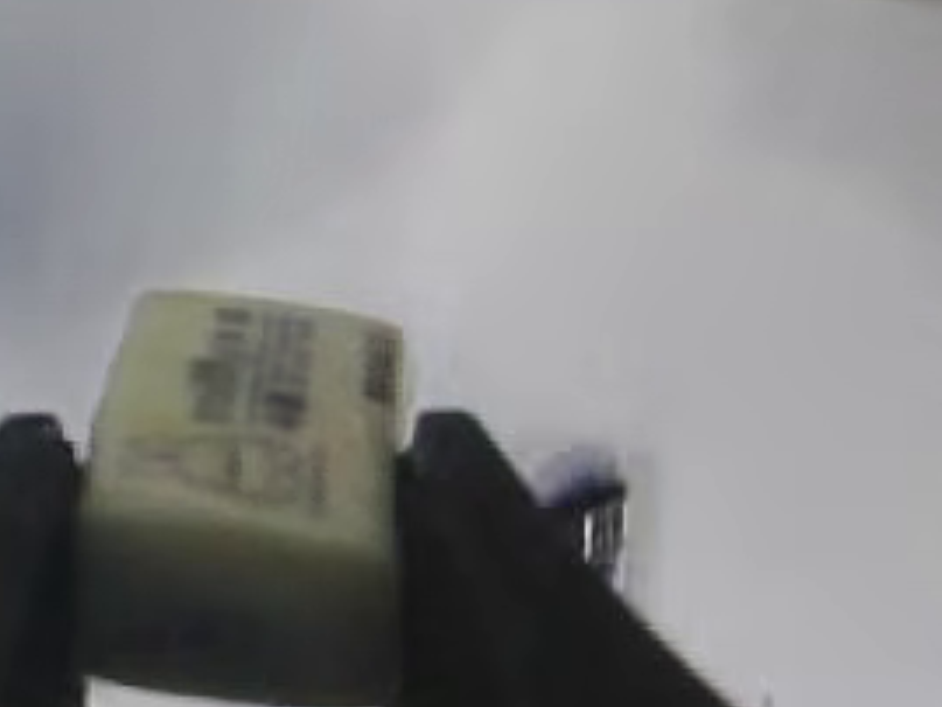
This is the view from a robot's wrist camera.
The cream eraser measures 2 cm across.
